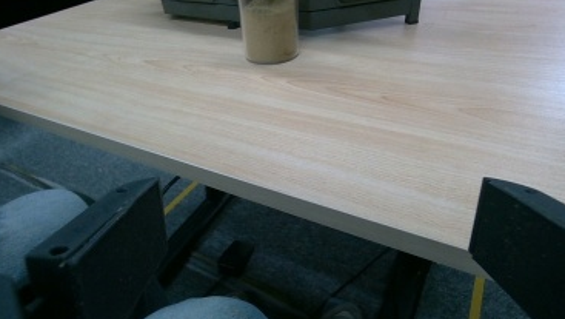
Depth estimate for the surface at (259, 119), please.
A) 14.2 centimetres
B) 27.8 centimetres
B
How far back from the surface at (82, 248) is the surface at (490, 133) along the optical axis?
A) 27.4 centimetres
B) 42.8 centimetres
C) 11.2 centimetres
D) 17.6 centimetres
D
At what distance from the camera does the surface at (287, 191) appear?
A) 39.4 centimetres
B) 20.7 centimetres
B
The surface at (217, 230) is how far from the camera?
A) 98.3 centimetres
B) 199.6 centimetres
A
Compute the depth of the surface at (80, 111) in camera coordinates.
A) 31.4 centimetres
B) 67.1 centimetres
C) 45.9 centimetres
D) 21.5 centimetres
A
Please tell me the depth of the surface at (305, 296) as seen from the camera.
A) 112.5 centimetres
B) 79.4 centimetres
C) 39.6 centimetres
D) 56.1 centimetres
B
